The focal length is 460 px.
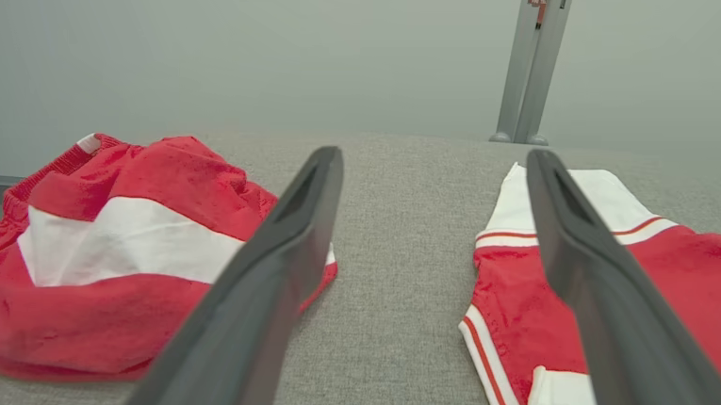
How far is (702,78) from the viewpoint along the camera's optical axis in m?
0.692

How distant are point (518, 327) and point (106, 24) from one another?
2.491 ft

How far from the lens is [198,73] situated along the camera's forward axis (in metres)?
0.765

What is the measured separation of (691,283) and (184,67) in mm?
746

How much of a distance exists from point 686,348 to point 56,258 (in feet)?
0.893

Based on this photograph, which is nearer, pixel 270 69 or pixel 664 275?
pixel 664 275

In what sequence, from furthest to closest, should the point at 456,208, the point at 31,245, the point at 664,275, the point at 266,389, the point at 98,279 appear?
the point at 456,208
the point at 664,275
the point at 31,245
the point at 98,279
the point at 266,389

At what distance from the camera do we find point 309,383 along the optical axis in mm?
247

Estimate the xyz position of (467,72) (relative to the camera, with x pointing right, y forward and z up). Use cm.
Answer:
(17.8, 72.5, 21.5)

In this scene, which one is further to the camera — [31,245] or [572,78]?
[572,78]

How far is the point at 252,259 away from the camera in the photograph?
0.080 metres

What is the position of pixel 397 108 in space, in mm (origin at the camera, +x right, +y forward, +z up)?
(64, 773, 160)

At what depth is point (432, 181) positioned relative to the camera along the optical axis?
398 millimetres

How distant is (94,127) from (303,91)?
37.2cm

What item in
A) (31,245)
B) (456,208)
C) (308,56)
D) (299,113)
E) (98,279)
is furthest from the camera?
(299,113)

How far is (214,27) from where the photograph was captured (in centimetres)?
71.9

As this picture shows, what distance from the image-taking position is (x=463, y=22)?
68.0cm

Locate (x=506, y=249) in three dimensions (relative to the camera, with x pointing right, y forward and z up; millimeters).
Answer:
(98, 303, -31)

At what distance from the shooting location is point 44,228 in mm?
254

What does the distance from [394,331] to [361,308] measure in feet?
0.081

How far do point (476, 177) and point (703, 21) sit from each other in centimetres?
57.1

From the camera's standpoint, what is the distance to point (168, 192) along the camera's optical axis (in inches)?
10.00

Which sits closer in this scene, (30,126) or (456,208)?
(456,208)
